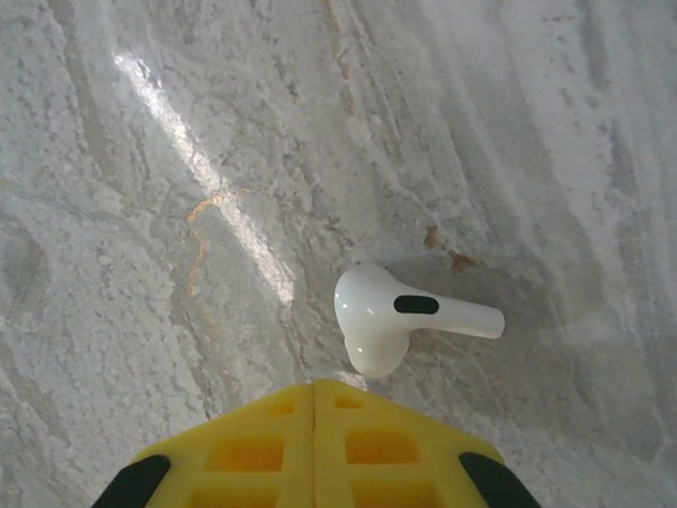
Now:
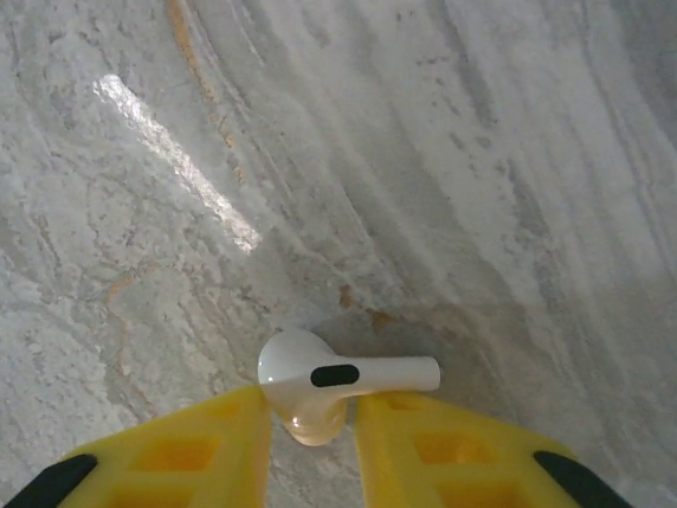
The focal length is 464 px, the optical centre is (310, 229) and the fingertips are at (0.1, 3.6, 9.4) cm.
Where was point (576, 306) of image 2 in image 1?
[652, 268]
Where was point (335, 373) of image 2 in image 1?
[417, 302]
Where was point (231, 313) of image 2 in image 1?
[314, 242]
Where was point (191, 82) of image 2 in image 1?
[319, 12]
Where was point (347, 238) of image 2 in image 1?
[443, 180]
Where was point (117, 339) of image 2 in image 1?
[192, 258]
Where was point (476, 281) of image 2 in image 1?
[560, 234]
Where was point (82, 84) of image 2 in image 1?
[209, 2]
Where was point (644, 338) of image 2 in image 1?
out of view
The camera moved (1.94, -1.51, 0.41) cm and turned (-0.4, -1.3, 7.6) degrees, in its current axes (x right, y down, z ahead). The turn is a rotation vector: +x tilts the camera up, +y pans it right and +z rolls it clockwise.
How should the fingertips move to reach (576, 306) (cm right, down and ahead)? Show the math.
Same point in image 1: (652, 268)
Lens distortion: small
With the camera's turn undone = (652, 268) rotated by (0.4, 1.3, -7.6) degrees = (670, 218)
Parallax in x = 670 - 576 = 94 px
Pixels from centre = 670 - 310 = 360 px
Depth = (focal length × move right - pixels from centre × move ahead) / parallax = (464 × 1.94 - 360 × 0.41) / 94 = (900.16 - 147.6) / 94 = 752.56 / 94 = 8.0 cm
Right of the camera = (x - centre x) × depth / focal length = (576 - 310) × 8.0 / 464 = 4.6 cm
Down from the camera = (y - centre y) × depth / focal length = (306 - 229) × 8.0 / 464 = 1.3 cm
Offset = (right, down, depth) - fingertips = (4.6, 1.3, 8.0) - (0.1, 3.6, 9.4) = (4.5, -2.3, -1.4) cm
If I closed now, would that point be between the fingertips? no
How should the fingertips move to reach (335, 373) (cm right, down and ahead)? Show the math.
Same point in image 1: (417, 302)
Lens distortion: small
With the camera's turn undone = (417, 302) rotated by (0.4, 1.3, -7.6) degrees = (437, 284)
Parallax in x = 437 - 335 = 102 px
Pixels from centre = 437 - 310 = 127 px
Depth = (focal length × move right - pixels from centre × move ahead) / parallax = (464 × 1.94 - 127 × 0.41) / 102 = (900.16 - 52.07) / 102 = 848.09 / 102 = 8.3 cm
Right of the camera = (x - centre x) × depth / focal length = (335 - 310) × 8.3 / 464 = 0.4 cm
Down from the camera = (y - centre y) × depth / focal length = (373 - 229) × 8.3 / 464 = 2.6 cm
Offset = (right, down, depth) - fingertips = (0.4, 2.6, 8.3) - (0.1, 3.6, 9.4) = (0.3, -1.0, -1.1) cm
If I closed now, would that point be between the fingertips? maybe
